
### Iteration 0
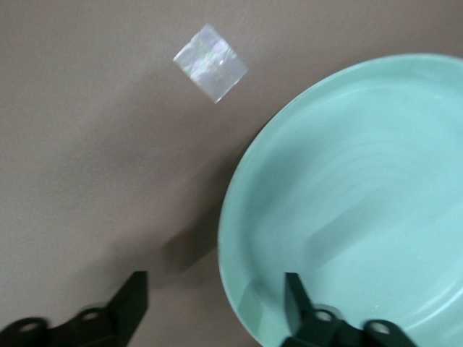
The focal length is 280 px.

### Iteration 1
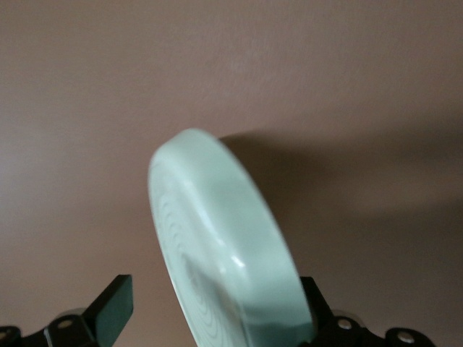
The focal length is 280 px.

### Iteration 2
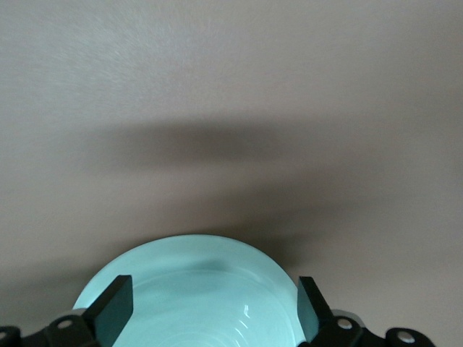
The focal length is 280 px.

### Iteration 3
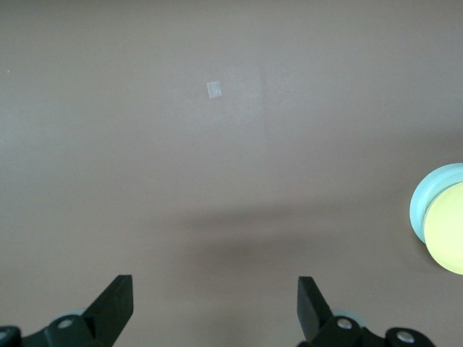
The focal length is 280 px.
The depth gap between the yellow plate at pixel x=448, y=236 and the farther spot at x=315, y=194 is 0.111 m.
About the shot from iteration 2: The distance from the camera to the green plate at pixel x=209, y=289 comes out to 0.193 m.
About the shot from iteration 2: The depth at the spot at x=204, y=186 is 0.195 m.
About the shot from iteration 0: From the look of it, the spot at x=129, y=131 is 0.138 m from the camera.
